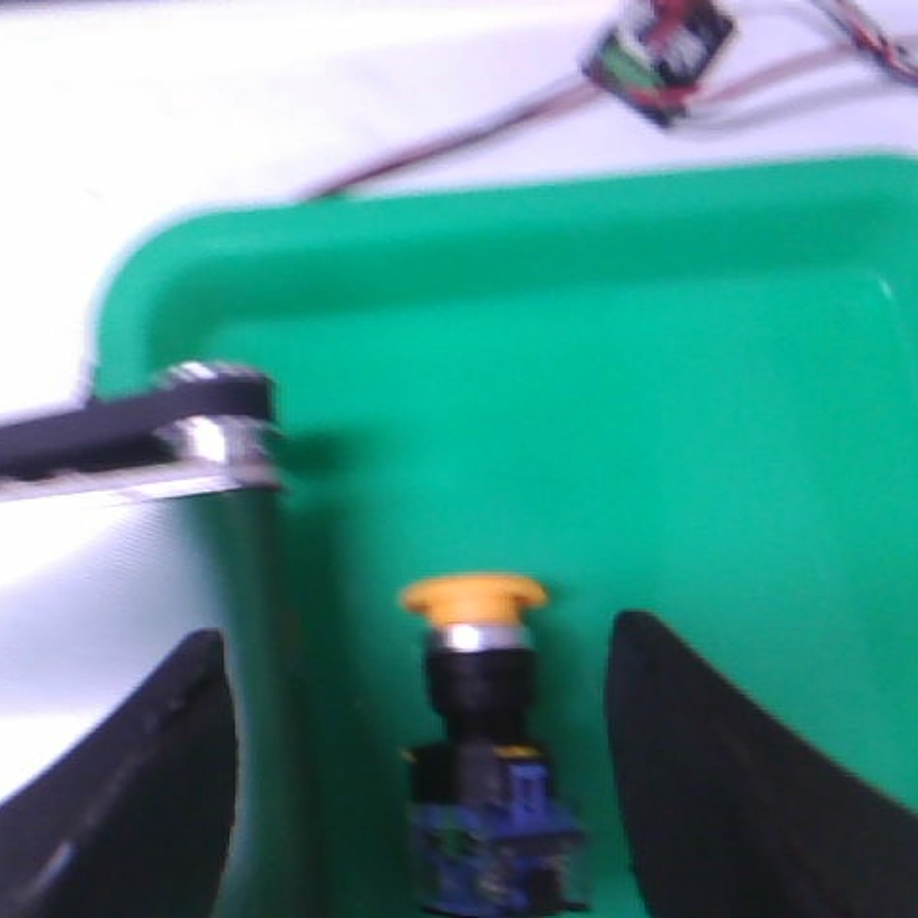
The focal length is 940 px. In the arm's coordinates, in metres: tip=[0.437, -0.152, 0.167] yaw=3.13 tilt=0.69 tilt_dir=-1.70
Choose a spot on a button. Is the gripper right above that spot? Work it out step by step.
Button: at (477, 737)
Spot straight below the gripper: (385, 727)
Offset right in the image: about 0.021 m
Offset up in the image: about -0.003 m
Image right, in the arm's axes = (cos(yaw), sin(yaw)) = (cos(3.13), sin(3.13)) = (-1.000, 0.012)
Image up, in the arm's axes = (-sin(yaw), cos(yaw)) = (-0.012, -1.000)
Move = offset right * image right + offset up * image up = 0.021 * (-1.000, 0.012) + (-0.003) * (-0.012, -1.000) = (-0.021, 0.003) m
Goal = tip + move = (0.437, -0.152) + (-0.021, 0.003) = (0.416, -0.149) m
Distance to move = sqrt((-0.021)^2 + 0.003^2) = 0.021 m
Lined up (within 0.02 m)? 0.021 >= 0.02, so no
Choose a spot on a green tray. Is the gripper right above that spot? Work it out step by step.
Green tray: at (764, 440)
Spot straight below the gripper: (385, 727)
Offset right in the image: about 0.117 m
Offset up in the image: about 0.082 m
Image right, in the arm's axes = (cos(yaw), sin(yaw)) = (cos(3.13), sin(3.13)) = (-1.000, 0.012)
Image up, in the arm's axes = (-sin(yaw), cos(yaw)) = (-0.012, -1.000)
Move = offset right * image right + offset up * image up = 0.117 * (-1.000, 0.012) + 0.082 * (-0.012, -1.000) = (-0.118, -0.081) m
Goal = tip + move = (0.437, -0.152) + (-0.118, -0.081) = (0.319, -0.233) m
Distance to move = sqrt((-0.118)^2 + (-0.081)^2) = 0.143 m
Lined up (within 0.02 m)? 0.143 >= 0.02, so no
